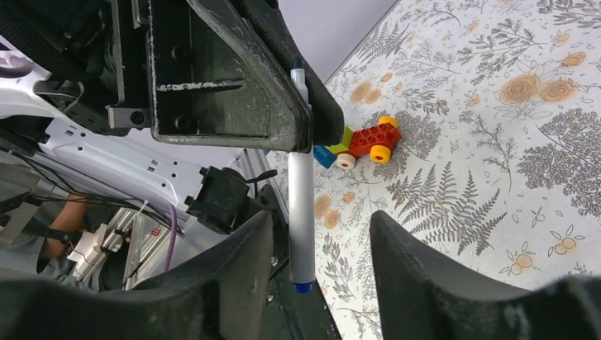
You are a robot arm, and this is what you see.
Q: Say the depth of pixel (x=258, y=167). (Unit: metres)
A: around 0.764 metres
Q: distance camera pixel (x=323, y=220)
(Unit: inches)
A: around 20.4 inches
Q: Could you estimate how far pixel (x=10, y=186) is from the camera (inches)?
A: around 29.0 inches
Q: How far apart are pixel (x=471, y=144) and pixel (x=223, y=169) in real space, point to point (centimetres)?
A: around 34.7 centimetres
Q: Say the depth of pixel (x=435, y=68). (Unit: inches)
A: around 19.9 inches
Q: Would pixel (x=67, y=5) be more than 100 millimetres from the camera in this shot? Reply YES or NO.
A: YES
